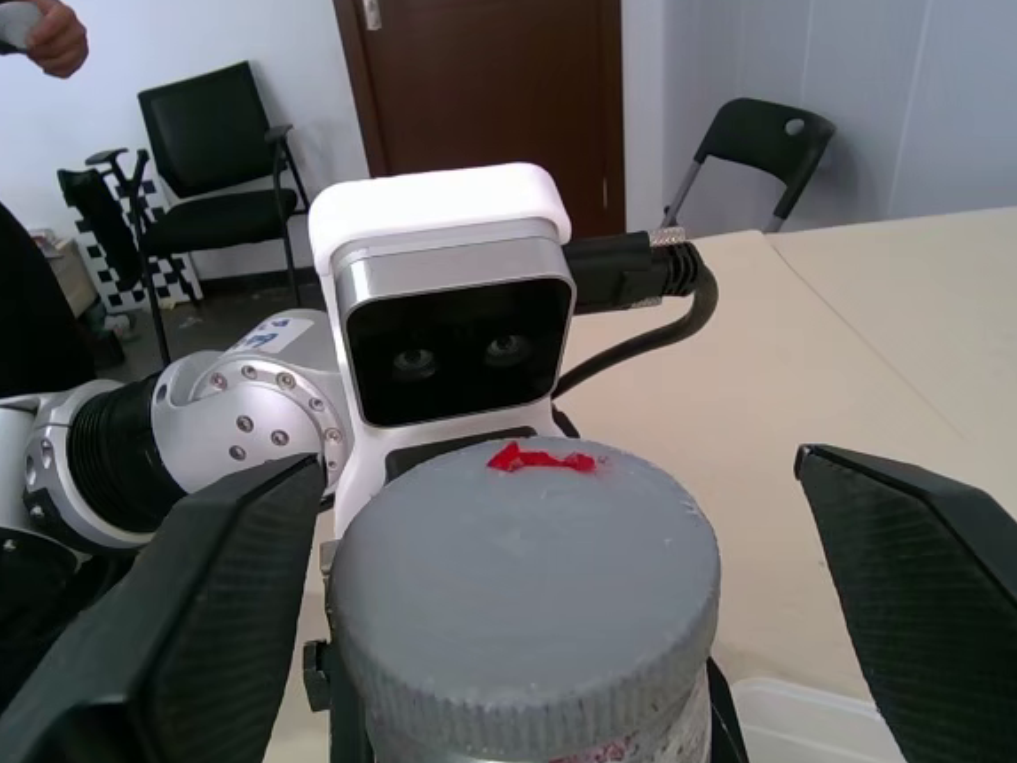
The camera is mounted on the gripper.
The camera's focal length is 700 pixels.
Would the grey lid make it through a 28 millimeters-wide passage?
No.
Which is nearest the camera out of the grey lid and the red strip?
grey lid
